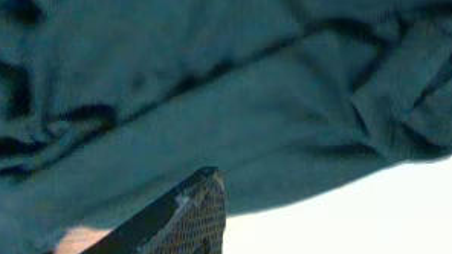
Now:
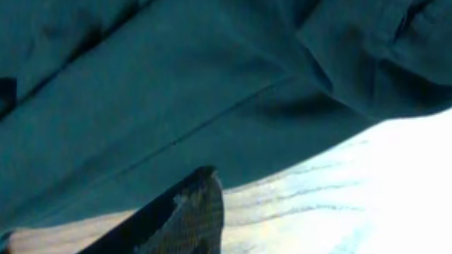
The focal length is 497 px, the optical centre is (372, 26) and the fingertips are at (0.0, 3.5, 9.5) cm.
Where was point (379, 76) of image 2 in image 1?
[398, 132]
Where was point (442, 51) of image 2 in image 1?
[441, 121]
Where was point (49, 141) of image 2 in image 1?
[134, 156]
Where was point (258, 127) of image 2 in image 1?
[302, 161]
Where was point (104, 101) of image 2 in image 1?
[186, 130]
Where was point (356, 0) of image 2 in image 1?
[392, 80]
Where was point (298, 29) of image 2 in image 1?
[352, 93]
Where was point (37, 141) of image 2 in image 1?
[124, 155]
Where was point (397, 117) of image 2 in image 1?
[408, 160]
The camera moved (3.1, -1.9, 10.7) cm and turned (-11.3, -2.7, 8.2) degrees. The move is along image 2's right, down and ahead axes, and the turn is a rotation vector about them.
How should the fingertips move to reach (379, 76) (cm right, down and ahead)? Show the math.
In image 1: (398, 132)
Lens distortion: small
Corrected for the turn = (398, 132) rotated by (11.3, 2.7, -8.2) degrees = (428, 27)
Parallax in x = 428 - 379 = 49 px
Pixels from centre = 428 - 372 = 56 px
Depth = (focal length · move right - pixels from centre · move ahead) / parallax = (497 · 3.1 - 56 · 10.7) / 49 = (1540.7 - 599.2) / 49 = 941.5 / 49 = 19.2 cm
Right of the camera = (x - centre x) · depth / focal length = (379 - 372) · 19.2 / 497 = 0.3 cm
Down from the camera = (y - centre y) · depth / focal length = (76 - 26) · 19.2 / 497 = 1.9 cm
From the fingertips = (right, down, depth) - fingertips = (0.3, 1.9, 19.2) - (0.0, 3.5, 9.5) = (0.3, -1.6, 9.7) cm
Is that point where the fingertips would close? no
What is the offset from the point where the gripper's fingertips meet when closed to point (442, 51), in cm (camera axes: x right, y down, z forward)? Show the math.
In image 1: (441, 121)
Lens distortion: small
Corrected for the turn = (441, 121) rotated by (11.3, 2.7, -8.2) degrees = (470, 10)
Parallax in y = 10 - 51 = -41 px
Pixels from centre = 10 - 26 = -16 px
Depth = (focal length · move down - pixels from centre · move ahead) / parallax = (497 · (-1.9) - (-16) · 10.7) / (-41) = (-944.3 - (-171.2)) / (-41) = -773.1 / (-41) = 18.9 cm
Right of the camera = (x - centre x) · depth / focal length = (442 - 372) · 18.9 / 497 = 2.7 cm
Down from the camera = (y - centre y) · depth / focal length = (51 - 26) · 18.9 / 497 = 1.0 cm
From the fingertips = (right, down, depth) - fingertips = (2.7, 1.0, 18.9) - (0.0, 3.5, 9.5) = (2.7, -2.5, 9.4) cm
Is that point where the fingertips would close? no
